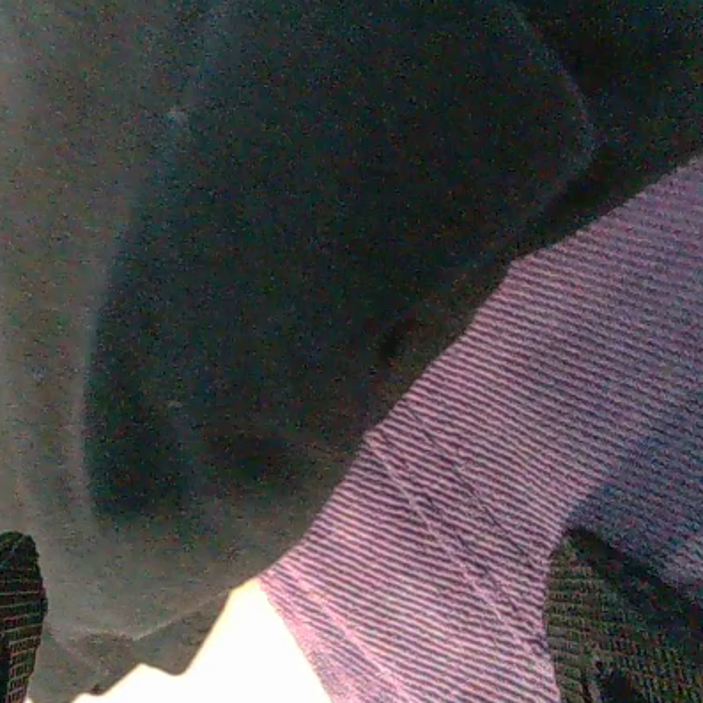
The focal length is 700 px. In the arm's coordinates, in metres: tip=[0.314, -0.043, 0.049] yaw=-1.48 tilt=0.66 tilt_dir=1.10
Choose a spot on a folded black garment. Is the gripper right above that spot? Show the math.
Folded black garment: pixel (247, 177)
Going straight down, the gripper lands at: (379, 504)
Gap right in the picture ≈ -0.005 m
Gap up in the picture ≈ 0.053 m
Picture right, in the arm's axes = (cos(yaw), sin(yaw)) = (cos(-1.48), sin(-1.48)) = (0.091, -0.996)
Picture up, in the arm's axes = (-sin(yaw), cos(yaw)) = (0.996, 0.091)
Move = gap right * picture right + gap up * picture up = -0.005 * (0.091, -0.996) + 0.053 * (0.996, 0.091) = (0.052, 0.010) m
Goal = tip + move = (0.314, -0.043) + (0.052, 0.010) = (0.366, -0.033) m
Length of the move = sqrt(0.052^2 + 0.010^2) = 0.053 m
Lined up (within 0.02 m)? 0.053 >= 0.02, so no
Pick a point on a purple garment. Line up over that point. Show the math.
Purple garment: pixel (634, 355)
Going straight down, the gripper lands at: (379, 504)
Gap right in the picture ≈ 0.037 m
Gap up in the picture ≈ 0.029 m
Picture right, in the arm's axes = (cos(yaw), sin(yaw)) = (cos(-1.48), sin(-1.48)) = (0.091, -0.996)
Picture up, in the arm's axes = (-sin(yaw), cos(yaw)) = (0.996, 0.091)
Move = gap right * picture right + gap up * picture up = 0.037 * (0.091, -0.996) + 0.029 * (0.996, 0.091) = (0.032, -0.034) m
Goal = tip + move = (0.314, -0.043) + (0.032, -0.034) = (0.346, -0.077) m
Length of the move = sqrt(0.032^2 + (-0.034)^2) = 0.047 m
Lined up before moving (within 0.02 m)? 0.047 >= 0.02, so no
